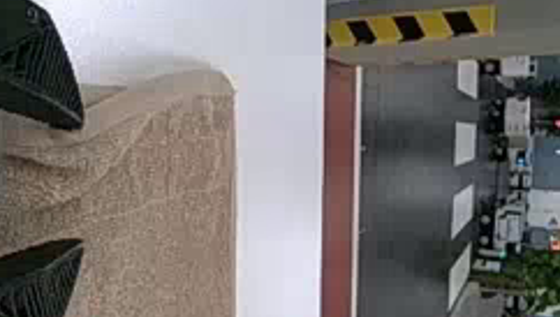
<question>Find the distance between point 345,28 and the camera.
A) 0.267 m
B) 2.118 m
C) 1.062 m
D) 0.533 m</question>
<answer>B) 2.118 m</answer>
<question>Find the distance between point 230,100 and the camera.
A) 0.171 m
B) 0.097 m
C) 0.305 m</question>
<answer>C) 0.305 m</answer>
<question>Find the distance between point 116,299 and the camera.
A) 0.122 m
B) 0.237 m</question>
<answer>B) 0.237 m</answer>
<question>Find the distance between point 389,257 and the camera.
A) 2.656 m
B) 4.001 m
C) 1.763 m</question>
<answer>B) 4.001 m</answer>
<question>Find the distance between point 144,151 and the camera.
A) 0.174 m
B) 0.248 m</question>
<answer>B) 0.248 m</answer>
